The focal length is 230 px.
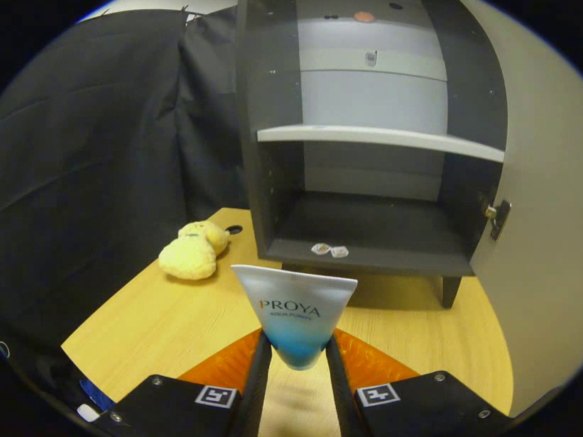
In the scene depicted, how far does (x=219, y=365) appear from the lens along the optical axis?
0.09m

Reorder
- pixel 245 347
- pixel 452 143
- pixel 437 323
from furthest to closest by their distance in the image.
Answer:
pixel 437 323 > pixel 452 143 > pixel 245 347

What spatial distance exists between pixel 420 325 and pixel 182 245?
452 mm

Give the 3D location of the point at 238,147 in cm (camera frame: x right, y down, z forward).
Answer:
(-18.9, -29.1, 77.5)

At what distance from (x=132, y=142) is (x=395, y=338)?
0.98 meters

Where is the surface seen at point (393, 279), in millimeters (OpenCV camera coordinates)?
(190, 129, 390)

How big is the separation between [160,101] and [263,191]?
0.78 m

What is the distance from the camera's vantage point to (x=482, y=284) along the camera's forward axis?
21.1cm

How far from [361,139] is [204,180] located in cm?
73.6

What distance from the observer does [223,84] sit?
676 mm

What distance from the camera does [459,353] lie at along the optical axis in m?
0.22

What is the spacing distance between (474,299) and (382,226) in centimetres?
25.0

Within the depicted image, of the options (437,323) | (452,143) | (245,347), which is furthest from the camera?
(437,323)

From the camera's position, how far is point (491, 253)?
8.03 inches

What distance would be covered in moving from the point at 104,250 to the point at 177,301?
54.8 centimetres

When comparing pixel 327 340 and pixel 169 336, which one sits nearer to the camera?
pixel 327 340

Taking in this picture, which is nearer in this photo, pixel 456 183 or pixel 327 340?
pixel 327 340

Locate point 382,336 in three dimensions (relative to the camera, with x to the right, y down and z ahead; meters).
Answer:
(0.135, 0.201, 0.285)

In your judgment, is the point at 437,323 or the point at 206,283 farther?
the point at 206,283

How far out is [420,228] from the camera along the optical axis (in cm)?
35.9

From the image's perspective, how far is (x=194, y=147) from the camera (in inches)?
31.36

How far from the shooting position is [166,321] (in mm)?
328

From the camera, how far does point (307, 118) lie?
514mm
